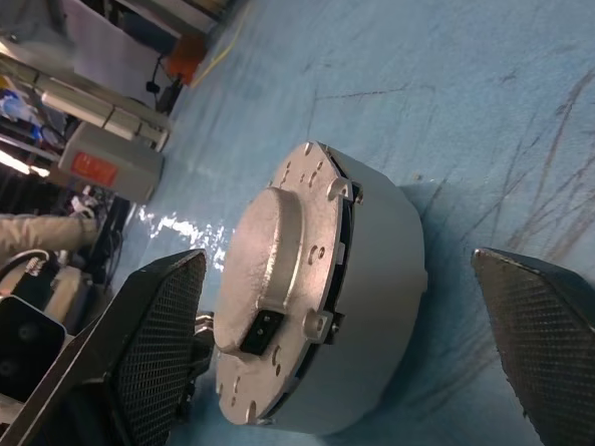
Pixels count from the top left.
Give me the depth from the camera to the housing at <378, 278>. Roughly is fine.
Somewhere near 4 in.
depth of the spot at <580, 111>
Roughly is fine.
Its depth is about 4 in.
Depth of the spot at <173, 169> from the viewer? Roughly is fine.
Estimated at 26 in.
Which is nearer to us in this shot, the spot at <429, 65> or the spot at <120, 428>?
The spot at <120, 428> is nearer.
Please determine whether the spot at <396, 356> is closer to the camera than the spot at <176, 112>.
yep
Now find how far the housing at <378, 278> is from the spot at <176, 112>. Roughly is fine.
roughly 38 in
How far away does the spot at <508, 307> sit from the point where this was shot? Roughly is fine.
Somewhere near 3 in.
